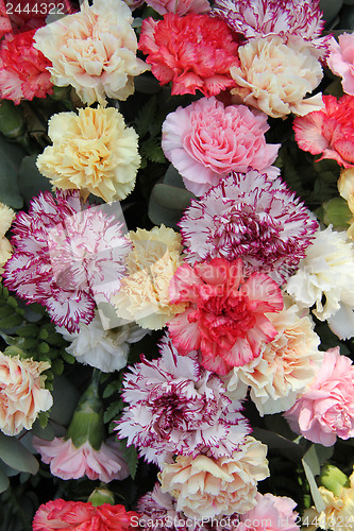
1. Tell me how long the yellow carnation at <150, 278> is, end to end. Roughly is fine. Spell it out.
fifty-seven millimetres
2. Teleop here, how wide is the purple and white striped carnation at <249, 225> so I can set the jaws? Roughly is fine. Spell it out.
seventy millimetres
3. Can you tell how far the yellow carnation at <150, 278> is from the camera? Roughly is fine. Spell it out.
four hundred twelve millimetres
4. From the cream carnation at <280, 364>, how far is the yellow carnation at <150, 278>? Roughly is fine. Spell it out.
eighty-five millimetres
